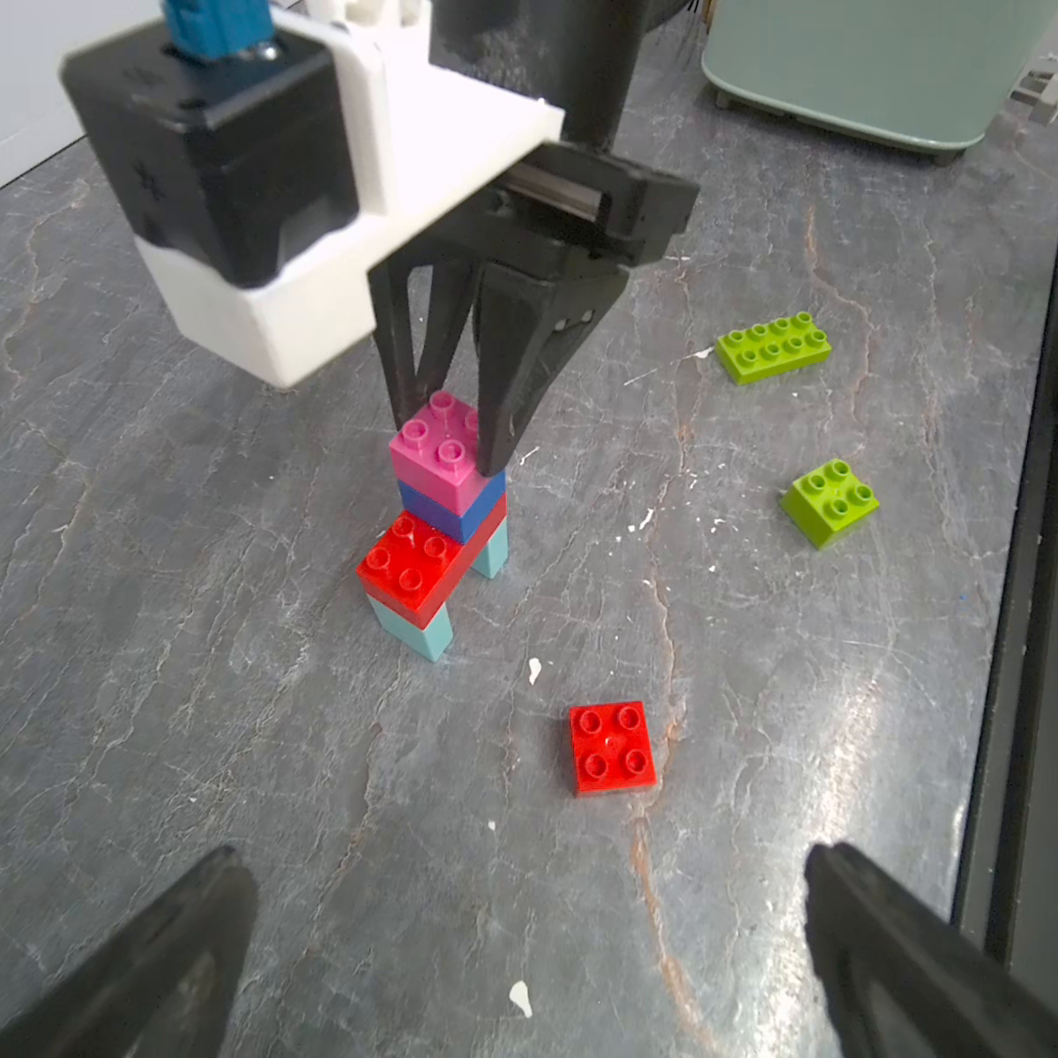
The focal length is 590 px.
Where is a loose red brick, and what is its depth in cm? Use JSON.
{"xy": [610, 746], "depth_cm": 24.3}
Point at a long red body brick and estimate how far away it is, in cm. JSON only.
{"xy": [417, 565], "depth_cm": 23.6}
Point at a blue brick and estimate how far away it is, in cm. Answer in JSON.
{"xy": [449, 520], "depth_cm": 23.0}
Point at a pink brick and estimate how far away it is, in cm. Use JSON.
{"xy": [434, 449], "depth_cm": 21.5}
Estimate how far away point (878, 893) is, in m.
0.079
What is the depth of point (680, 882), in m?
0.237
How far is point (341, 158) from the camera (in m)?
0.099
